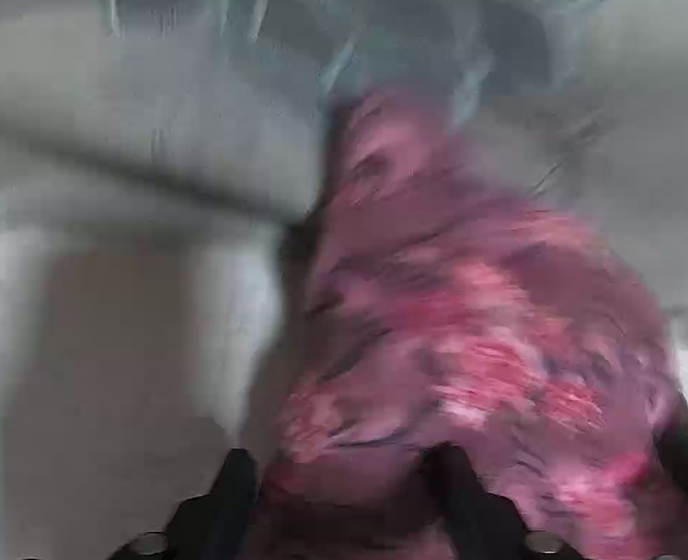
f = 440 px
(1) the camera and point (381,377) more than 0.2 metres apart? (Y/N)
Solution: N
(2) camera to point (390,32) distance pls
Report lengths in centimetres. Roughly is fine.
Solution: ~10 centimetres
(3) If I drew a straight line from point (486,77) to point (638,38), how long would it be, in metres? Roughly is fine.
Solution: ~0.06 metres
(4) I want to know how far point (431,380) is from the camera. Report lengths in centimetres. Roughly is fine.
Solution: ~11 centimetres
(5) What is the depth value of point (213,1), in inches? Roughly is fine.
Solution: ~4 inches
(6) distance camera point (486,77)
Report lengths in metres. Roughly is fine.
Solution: ~0.11 metres
